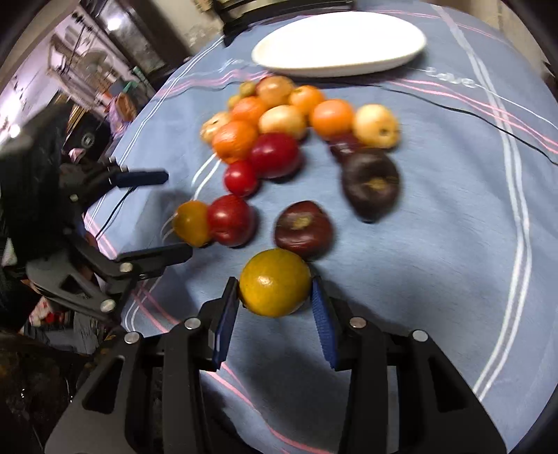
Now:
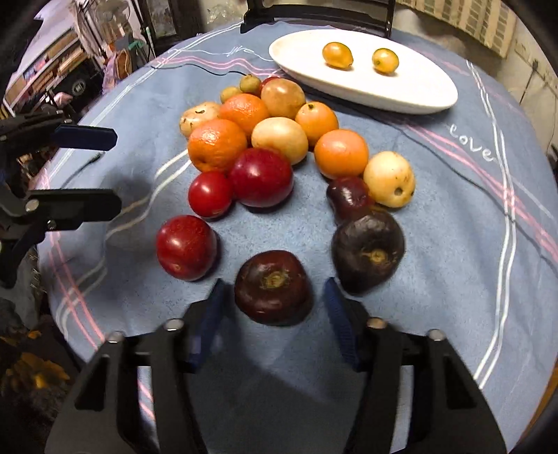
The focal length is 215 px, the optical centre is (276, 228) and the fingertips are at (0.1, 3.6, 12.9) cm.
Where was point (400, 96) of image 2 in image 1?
[374, 57]
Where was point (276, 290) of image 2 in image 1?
[305, 228]
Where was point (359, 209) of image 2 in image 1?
[353, 153]
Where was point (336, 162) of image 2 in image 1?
[328, 126]
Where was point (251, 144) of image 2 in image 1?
[260, 133]
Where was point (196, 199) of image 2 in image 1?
[230, 184]
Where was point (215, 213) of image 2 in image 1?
[247, 190]
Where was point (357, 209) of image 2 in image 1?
[352, 154]
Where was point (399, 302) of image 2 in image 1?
[412, 221]
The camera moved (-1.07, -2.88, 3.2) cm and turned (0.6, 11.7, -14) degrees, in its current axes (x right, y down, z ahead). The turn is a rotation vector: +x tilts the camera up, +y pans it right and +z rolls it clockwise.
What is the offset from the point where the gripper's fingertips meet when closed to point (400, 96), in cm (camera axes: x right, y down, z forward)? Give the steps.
Match in image 1: (374, 57)
Lens distortion: too large to triangulate
Depth ≈ 18.3 cm
Right of the camera ≈ 14.5 cm
Down from the camera ≈ -15.3 cm
Offset = (right, down, depth) - fingertips = (14.5, -15.3, 18.3) - (0.1, 3.6, 12.9) = (14.4, -18.9, 5.4) cm
Is that point where the fingertips would close? no
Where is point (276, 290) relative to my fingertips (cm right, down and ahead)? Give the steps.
Match in image 1: (305, 228)
Lens distortion: small
Corrected for the turn = (305, 228) rotated by (-0.6, -11.7, 14) degrees = (260, 232)
Parallax in y = 232 - 290 = -58 px
Pixels from centre = 232 - 228 = 4 px
Depth = (focal length * move down - pixels from centre * move ahead) / parallax = (215 * (-2.88) - 4 * 3.2) / (-58) = (-619.2 - 12.8) / (-58) = -632 / (-58) = 10.9 cm
Right of the camera ≈ 0.0 cm
Down from the camera ≈ 3.3 cm
Offset = (right, down, depth) - fingertips = (0.0, 3.3, 10.9) - (0.1, 3.6, 12.9) = (-0.1, -0.3, -2.0) cm
Is that point where the fingertips would close? yes
